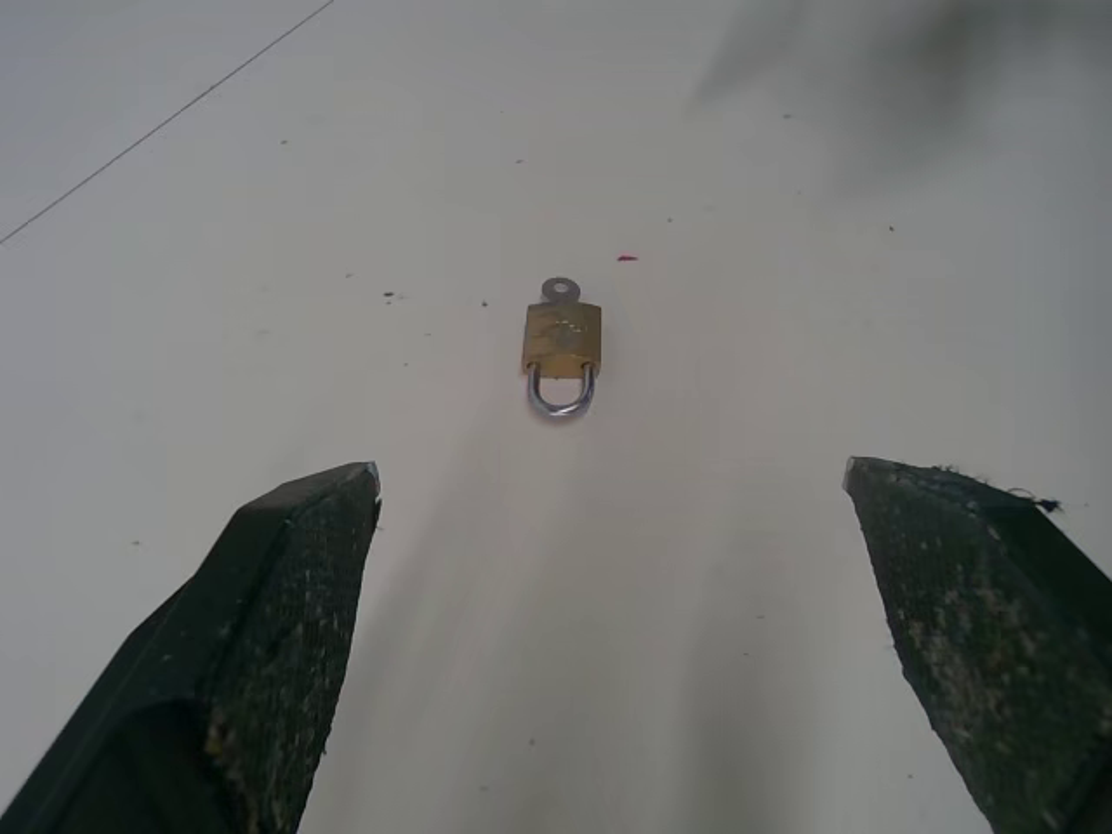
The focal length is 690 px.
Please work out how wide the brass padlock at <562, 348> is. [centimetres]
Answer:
2.3
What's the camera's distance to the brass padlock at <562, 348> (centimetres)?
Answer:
20.1
